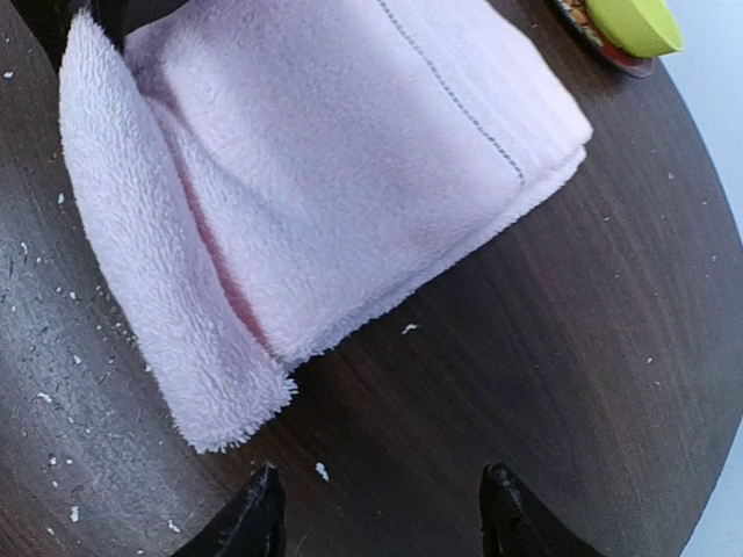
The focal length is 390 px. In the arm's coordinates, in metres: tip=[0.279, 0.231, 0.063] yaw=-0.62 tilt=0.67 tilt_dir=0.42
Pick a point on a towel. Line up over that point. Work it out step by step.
Towel: pixel (285, 163)
Going straight down, the gripper lands at: (330, 438)
Gap right in the picture ≈ -0.021 m
Gap up in the picture ≈ 0.100 m
Picture right, in the arm's axes = (cos(yaw), sin(yaw)) = (cos(-0.62), sin(-0.62)) = (0.814, -0.581)
Picture up, in the arm's axes = (-sin(yaw), cos(yaw)) = (0.581, 0.814)
Move = gap right * picture right + gap up * picture up = -0.021 * (0.814, -0.581) + 0.100 * (0.581, 0.814) = (0.041, 0.094) m
Target = tip + move = (0.279, 0.231) + (0.041, 0.094) = (0.320, 0.325) m
Distance to move = sqrt(0.041^2 + 0.094^2) = 0.103 m
Already lined up (within 0.02 m)? 0.103 >= 0.02, so no
